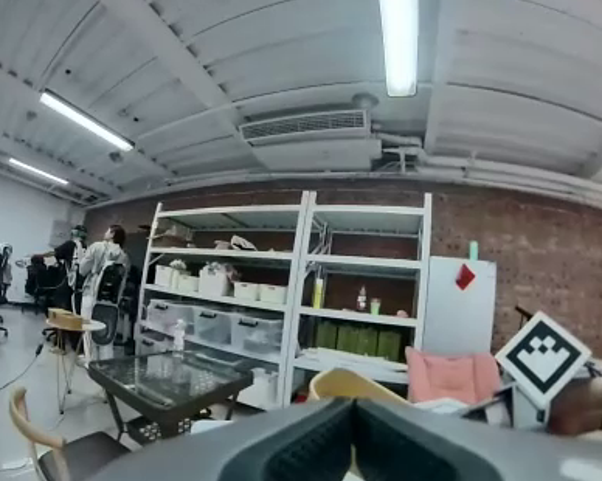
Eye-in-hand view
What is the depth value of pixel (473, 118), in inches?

about 70.1 inches

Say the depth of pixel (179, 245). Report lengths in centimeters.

about 286.1 centimeters

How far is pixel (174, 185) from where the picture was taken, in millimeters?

about 3900 millimeters

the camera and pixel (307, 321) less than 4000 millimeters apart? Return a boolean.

true

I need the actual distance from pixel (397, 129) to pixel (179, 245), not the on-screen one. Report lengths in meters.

about 2.840 meters

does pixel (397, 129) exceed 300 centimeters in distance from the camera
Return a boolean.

false

